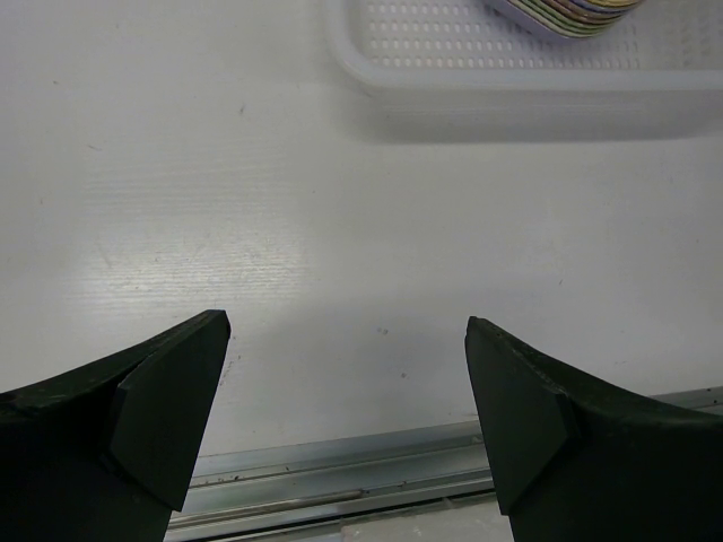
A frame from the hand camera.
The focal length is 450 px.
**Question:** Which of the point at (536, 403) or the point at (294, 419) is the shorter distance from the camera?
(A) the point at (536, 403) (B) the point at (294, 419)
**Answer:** (A) the point at (536, 403)

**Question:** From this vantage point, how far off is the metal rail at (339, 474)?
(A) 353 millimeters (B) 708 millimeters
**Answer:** (A) 353 millimeters

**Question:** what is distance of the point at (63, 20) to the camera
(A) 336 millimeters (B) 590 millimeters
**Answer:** (A) 336 millimeters

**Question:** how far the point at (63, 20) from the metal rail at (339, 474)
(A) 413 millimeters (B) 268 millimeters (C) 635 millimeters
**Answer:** (A) 413 millimeters

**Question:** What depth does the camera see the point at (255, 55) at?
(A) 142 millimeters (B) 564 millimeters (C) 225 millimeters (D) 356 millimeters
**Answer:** (D) 356 millimeters

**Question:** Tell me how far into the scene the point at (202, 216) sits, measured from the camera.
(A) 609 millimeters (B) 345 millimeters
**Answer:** (B) 345 millimeters

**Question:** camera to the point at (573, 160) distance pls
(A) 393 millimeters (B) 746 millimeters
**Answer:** (A) 393 millimeters

